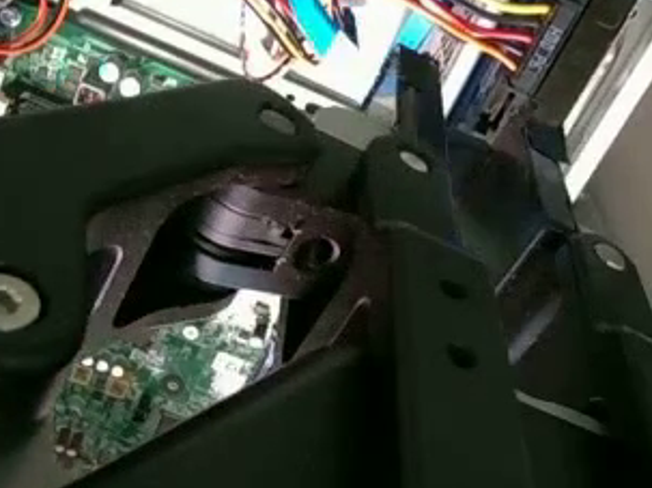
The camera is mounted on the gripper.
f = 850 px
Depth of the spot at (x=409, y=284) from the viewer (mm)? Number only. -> 90
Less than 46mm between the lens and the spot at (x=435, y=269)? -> Nope.
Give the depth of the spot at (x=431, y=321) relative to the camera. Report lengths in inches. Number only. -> 3.4
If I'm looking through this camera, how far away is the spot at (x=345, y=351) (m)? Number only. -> 0.090
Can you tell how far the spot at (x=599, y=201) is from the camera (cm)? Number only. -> 35.1
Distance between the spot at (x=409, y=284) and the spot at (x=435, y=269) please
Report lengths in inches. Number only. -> 0.2
